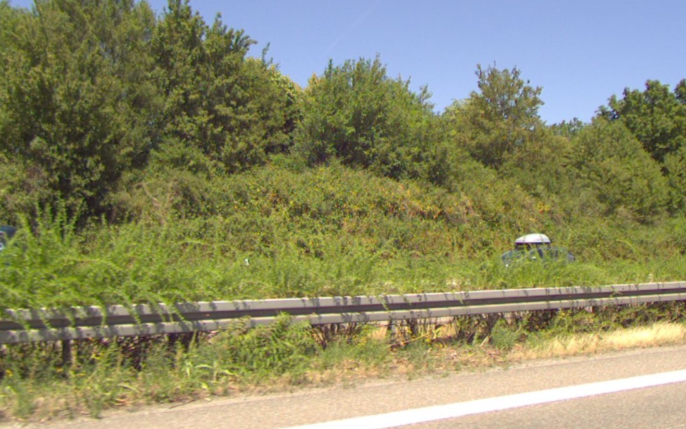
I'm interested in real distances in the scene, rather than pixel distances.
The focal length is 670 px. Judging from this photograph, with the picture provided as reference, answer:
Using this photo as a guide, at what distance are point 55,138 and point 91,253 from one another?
72.6 feet

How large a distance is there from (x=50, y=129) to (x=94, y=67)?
347 cm

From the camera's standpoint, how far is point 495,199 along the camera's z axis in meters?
42.0

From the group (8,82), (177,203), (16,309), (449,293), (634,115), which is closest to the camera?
(16,309)

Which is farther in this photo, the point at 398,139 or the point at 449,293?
the point at 398,139

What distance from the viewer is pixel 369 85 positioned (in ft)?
137

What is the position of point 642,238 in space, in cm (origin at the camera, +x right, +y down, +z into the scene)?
(2040, 158, 4663)

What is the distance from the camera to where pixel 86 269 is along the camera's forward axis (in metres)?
6.28

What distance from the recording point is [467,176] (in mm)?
40851

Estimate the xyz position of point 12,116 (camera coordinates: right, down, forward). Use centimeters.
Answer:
(-1349, -382, 2717)

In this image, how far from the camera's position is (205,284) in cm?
716

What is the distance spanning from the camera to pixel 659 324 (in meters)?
10.2

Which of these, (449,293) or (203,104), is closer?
(449,293)

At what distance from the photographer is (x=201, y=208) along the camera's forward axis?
1262 inches

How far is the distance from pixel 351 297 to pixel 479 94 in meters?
45.2

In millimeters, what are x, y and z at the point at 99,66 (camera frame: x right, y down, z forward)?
(-10327, -6056, 28375)

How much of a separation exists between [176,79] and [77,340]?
2963cm

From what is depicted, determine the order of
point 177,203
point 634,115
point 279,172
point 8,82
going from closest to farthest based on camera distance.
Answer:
point 8,82, point 177,203, point 279,172, point 634,115

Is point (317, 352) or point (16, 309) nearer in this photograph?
point (16, 309)

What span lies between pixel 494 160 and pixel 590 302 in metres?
39.9

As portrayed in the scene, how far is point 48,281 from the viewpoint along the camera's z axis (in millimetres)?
6084

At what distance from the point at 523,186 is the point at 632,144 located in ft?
46.1

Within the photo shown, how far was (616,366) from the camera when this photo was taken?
24.2 feet
